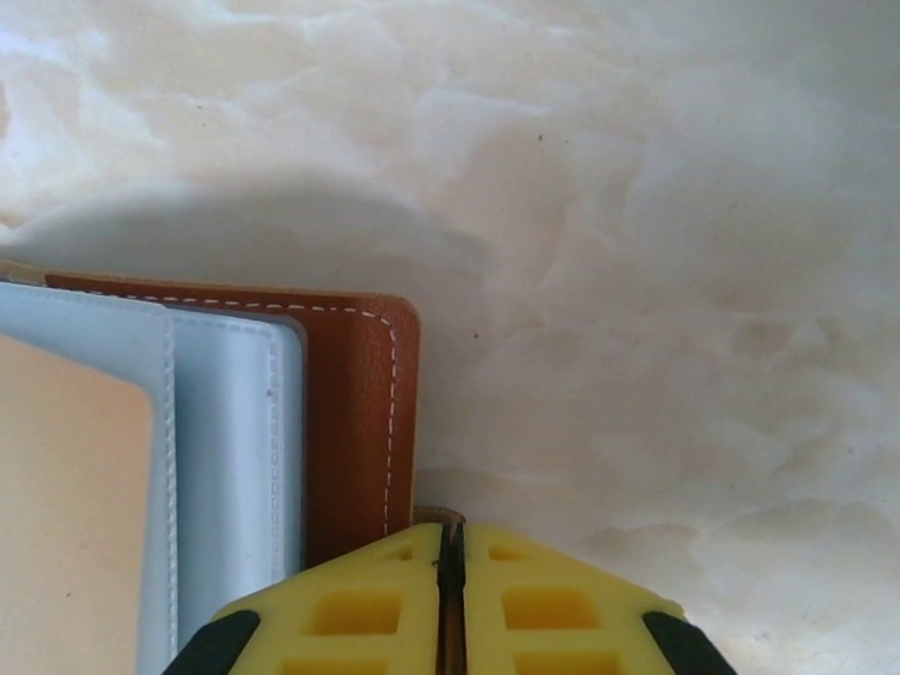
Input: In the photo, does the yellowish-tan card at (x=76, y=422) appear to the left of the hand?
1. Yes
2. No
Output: 1.
